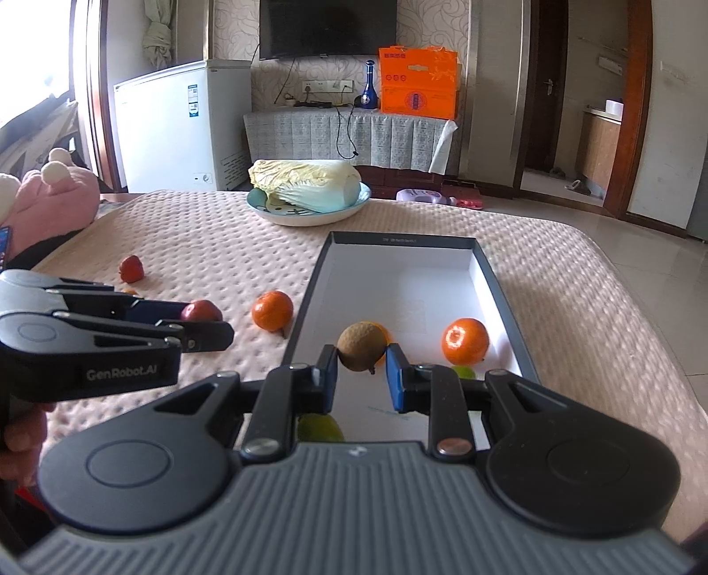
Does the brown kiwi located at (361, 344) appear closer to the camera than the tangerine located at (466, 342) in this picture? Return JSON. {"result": true}
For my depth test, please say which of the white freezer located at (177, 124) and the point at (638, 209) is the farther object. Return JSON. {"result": "point at (638, 209)"}
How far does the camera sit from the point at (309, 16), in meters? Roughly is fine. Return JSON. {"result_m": 1.63}
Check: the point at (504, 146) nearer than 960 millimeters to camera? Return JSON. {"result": false}
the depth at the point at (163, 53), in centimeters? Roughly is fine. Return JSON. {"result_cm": 180}
